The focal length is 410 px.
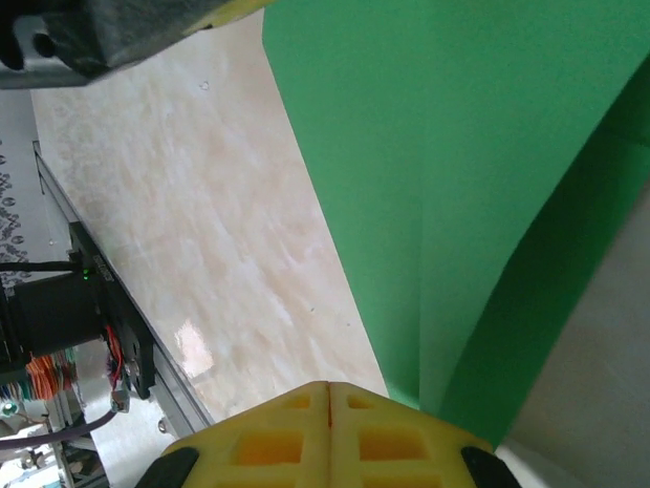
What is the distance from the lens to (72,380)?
2.441ft

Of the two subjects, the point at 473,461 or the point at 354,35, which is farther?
the point at 354,35

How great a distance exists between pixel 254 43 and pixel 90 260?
1.046ft

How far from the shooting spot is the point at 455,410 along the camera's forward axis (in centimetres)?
8.5

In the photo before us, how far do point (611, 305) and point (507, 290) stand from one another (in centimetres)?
1.6

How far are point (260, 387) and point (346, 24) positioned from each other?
0.142 m

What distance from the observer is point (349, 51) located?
0.314 ft

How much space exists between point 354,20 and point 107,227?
11.64 inches

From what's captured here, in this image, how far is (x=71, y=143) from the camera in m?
0.362

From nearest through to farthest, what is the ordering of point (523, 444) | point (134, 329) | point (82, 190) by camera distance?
1. point (523, 444)
2. point (134, 329)
3. point (82, 190)

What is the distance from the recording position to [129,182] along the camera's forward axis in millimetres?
256

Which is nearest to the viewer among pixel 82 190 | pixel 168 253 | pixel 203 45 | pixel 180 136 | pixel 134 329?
pixel 203 45

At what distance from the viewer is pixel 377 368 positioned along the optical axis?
4.56 inches

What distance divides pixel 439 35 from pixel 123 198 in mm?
253

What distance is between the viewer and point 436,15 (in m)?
0.074

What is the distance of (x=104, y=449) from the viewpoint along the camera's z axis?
0.675 m

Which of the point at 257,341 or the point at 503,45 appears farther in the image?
the point at 257,341

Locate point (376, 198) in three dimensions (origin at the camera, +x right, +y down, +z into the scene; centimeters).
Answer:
(1.2, -1.1, 9.9)

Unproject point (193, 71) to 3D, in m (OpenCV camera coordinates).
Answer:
(-0.052, -0.067, 0.161)

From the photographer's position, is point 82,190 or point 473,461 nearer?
point 473,461

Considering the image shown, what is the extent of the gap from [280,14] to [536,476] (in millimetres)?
129

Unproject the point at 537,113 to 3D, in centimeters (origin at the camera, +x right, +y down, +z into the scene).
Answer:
(3.3, -2.0, 6.4)

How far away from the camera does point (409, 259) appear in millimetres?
93
